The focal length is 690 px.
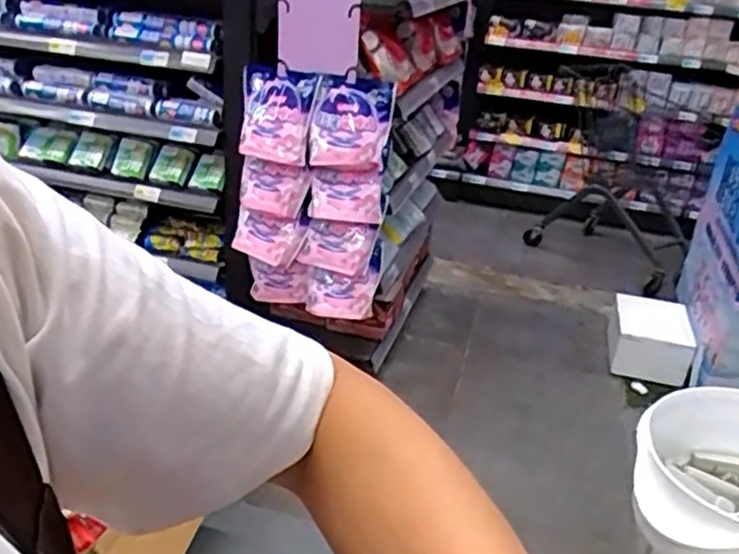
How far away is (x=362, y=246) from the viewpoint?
1.86 metres

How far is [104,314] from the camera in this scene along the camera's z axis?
0.25 m

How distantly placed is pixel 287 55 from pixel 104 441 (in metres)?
1.60

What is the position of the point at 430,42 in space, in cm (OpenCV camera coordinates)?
(18.7, -72.3, 212.8)

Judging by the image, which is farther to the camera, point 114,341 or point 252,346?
point 252,346

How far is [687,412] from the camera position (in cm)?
50.9

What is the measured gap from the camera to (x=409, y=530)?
26.6 centimetres

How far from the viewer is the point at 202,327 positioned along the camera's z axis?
0.29 meters

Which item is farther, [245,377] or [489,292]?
[489,292]

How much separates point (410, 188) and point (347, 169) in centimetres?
43.0

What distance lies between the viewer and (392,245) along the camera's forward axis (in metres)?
2.18

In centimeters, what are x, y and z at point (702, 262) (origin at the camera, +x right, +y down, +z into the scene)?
(110.4, -4.8, 228.5)

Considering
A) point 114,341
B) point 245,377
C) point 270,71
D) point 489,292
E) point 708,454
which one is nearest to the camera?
point 114,341

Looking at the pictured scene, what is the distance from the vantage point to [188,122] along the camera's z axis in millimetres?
1925

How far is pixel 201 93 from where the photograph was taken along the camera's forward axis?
1947 millimetres

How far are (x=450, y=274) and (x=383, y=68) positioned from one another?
4.204 feet

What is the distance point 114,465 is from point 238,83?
1682mm

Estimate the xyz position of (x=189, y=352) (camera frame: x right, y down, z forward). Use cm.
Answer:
(-7.2, 3.0, 27.6)

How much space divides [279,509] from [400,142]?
122.3 centimetres

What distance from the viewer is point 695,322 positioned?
7.433ft

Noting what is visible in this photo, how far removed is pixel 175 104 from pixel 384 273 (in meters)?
0.76

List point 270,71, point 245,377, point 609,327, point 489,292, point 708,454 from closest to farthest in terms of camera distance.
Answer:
point 245,377 < point 708,454 < point 270,71 < point 609,327 < point 489,292
